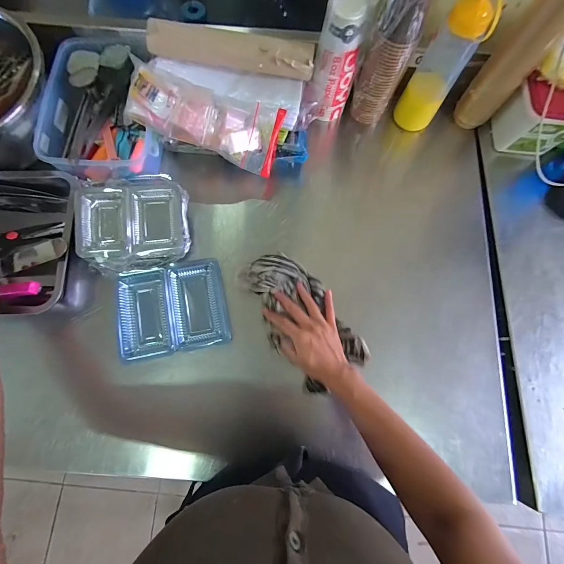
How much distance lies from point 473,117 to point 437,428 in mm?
600

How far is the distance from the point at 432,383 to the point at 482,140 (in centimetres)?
51.6

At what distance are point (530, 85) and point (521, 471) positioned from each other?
65.2 centimetres

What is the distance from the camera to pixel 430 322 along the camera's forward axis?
52.2 cm

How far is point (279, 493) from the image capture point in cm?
25.8

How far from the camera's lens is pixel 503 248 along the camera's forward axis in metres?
0.552

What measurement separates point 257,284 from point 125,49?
0.523m

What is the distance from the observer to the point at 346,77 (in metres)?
0.521

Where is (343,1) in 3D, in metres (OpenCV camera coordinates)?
(0.090, -0.414, 0.431)

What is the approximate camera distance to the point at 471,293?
0.522 m

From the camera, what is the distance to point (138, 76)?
45.2 centimetres

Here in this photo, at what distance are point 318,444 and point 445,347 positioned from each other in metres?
0.278

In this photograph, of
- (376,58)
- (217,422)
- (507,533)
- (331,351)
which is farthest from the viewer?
(507,533)

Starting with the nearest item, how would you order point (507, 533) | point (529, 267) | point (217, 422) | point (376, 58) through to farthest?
point (376, 58), point (529, 267), point (217, 422), point (507, 533)

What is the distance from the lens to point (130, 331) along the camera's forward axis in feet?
1.543

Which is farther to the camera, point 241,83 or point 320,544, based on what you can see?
point 241,83

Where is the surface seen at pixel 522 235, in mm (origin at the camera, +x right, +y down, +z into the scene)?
(456, -87, 557)

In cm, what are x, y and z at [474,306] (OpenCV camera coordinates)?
(34.3, 4.5, 51.8)

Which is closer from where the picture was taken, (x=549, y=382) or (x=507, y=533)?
(x=549, y=382)

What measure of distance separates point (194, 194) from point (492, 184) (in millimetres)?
628

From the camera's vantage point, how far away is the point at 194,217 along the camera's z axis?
56.9cm

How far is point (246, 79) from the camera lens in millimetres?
520

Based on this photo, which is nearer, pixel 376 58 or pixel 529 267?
pixel 376 58
